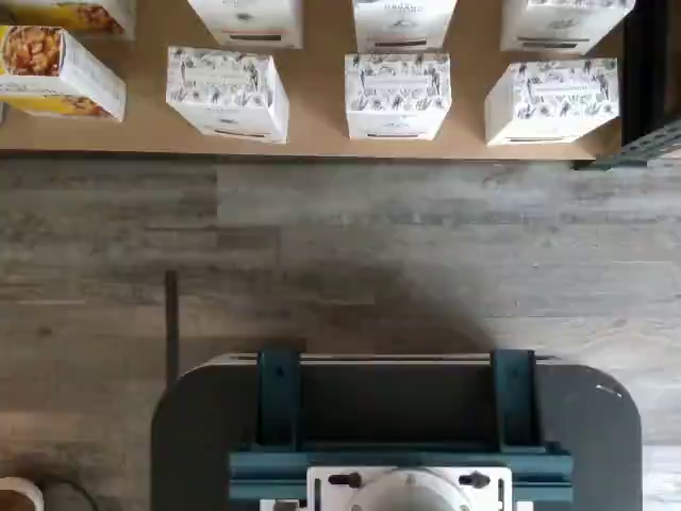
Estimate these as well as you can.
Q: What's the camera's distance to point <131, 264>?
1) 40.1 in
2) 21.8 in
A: 1
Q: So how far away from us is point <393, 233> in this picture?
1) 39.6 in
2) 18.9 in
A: 1
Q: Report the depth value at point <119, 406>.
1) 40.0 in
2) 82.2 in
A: 1
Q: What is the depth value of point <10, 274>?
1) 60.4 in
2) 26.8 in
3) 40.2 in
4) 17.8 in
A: 3
